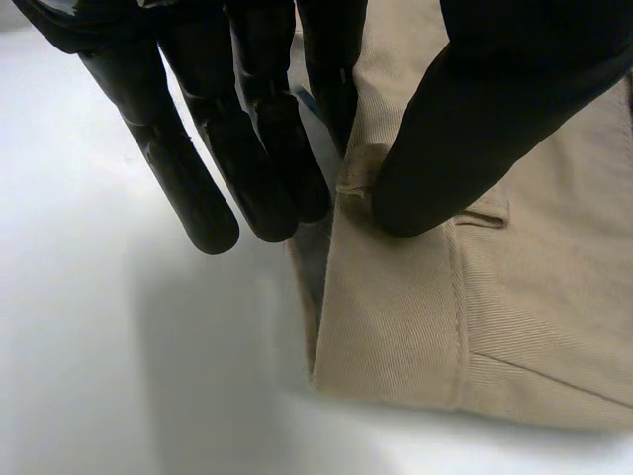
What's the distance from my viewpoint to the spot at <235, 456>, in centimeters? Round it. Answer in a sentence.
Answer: Measured from the camera, the spot at <235, 456> is 19 cm away.
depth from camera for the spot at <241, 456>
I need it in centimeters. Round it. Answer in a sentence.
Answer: The camera is separated from the spot at <241, 456> by 19 cm.
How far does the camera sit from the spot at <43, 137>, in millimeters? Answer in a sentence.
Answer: The spot at <43, 137> is at a depth of 284 mm.
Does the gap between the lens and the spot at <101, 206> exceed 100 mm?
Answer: yes
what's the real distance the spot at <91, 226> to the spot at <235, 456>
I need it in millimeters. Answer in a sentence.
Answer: Going straight from the spot at <91, 226> to the spot at <235, 456> covers 150 mm.
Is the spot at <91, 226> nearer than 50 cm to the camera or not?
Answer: yes
